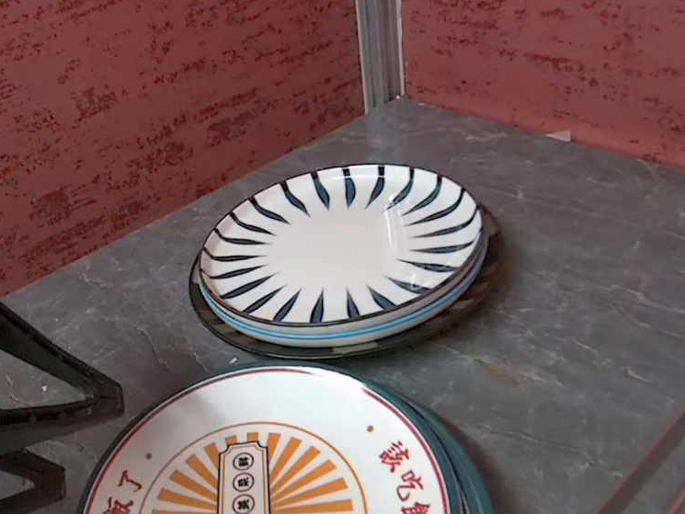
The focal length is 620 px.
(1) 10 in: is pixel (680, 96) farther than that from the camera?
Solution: yes
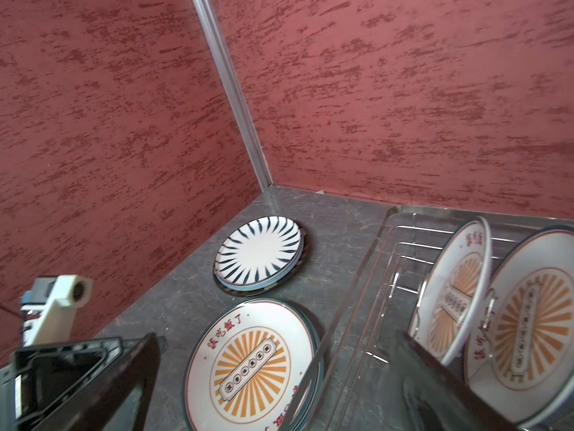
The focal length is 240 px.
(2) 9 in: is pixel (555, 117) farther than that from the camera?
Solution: yes
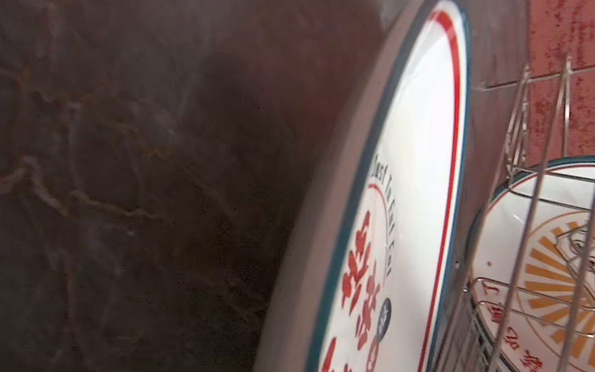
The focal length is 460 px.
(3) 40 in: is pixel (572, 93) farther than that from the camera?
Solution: no
